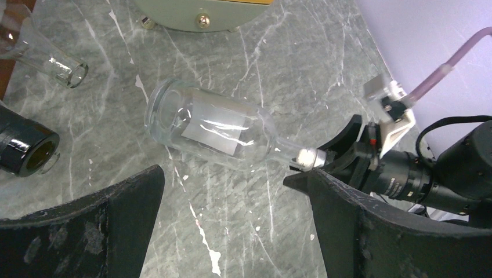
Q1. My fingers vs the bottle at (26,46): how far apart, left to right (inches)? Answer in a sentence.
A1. In the left-right direction, the bottle at (26,46) is displaced from the claw by 7 in left.

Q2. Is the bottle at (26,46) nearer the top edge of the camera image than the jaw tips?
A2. Yes.

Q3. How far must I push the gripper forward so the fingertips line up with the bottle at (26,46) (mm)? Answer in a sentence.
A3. Measured along the approach axis, the fingertips are short of the bottle at (26,46) by 115 mm.

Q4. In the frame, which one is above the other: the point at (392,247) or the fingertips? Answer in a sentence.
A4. In the frame, the fingertips are above the point at (392,247).

